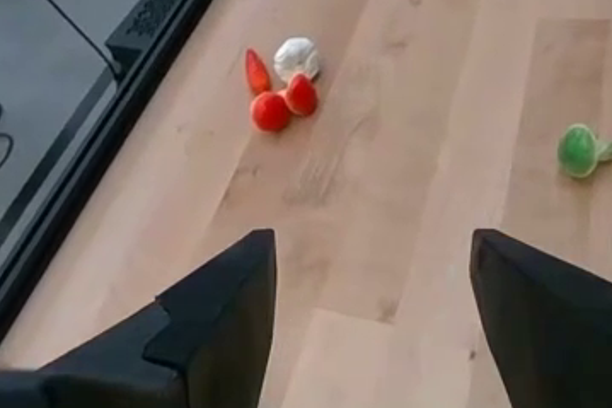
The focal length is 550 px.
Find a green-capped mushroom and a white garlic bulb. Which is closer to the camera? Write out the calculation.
Green-capped mushroom: at (580, 152), depth: about 31.6 cm
White garlic bulb: at (295, 57), depth: about 42.0 cm
Compare the depths: 31.6 < 42.0
Closer: green-capped mushroom
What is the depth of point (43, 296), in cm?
38.6
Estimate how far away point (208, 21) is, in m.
0.522
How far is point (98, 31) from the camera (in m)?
2.261
